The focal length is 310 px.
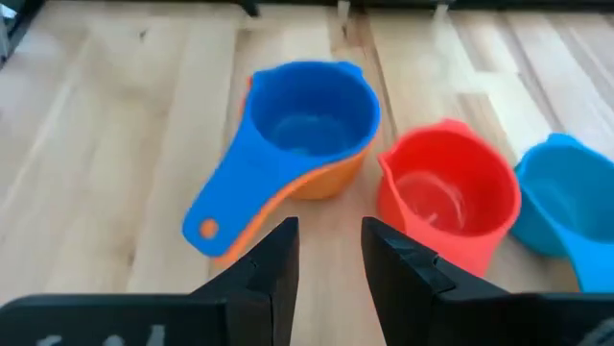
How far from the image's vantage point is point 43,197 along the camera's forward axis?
20.5 cm

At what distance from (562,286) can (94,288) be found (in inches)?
11.12

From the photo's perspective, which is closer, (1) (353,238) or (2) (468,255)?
(2) (468,255)

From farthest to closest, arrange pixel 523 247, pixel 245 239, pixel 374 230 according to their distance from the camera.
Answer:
pixel 523 247 > pixel 245 239 > pixel 374 230

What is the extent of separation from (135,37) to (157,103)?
3.63 inches

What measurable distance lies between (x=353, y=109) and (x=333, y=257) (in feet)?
0.32

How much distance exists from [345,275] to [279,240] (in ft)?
0.39

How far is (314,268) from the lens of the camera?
0.19 meters

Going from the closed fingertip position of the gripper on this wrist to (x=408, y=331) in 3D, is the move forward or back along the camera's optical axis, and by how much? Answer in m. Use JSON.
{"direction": "back", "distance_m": 0.038}

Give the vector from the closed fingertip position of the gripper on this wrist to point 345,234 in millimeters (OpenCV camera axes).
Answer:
(14, 21, 94)

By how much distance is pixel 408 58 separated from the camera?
29.7cm

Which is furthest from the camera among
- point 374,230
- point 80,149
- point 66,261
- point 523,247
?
point 80,149

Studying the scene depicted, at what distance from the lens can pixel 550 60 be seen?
1.006 ft

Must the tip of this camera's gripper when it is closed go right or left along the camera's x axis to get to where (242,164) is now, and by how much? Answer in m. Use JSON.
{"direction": "left", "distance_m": 0.045}

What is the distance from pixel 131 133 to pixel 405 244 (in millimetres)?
227

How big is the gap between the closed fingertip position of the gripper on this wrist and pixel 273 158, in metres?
0.07

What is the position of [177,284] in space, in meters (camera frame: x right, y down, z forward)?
(-0.076, 0.064, 0.182)

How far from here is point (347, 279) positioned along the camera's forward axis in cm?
18.9

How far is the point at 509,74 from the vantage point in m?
0.29

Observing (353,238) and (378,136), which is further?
(378,136)

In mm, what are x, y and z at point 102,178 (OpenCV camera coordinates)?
(-142, 3, 215)

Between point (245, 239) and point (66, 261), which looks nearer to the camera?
point (245, 239)

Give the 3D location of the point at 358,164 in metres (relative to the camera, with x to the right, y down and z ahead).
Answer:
(0.031, -0.006, 0.191)

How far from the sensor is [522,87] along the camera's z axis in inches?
11.19

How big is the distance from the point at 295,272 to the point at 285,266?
1.7 cm

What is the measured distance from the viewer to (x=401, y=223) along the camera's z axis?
0.547 feet

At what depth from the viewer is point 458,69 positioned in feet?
0.96
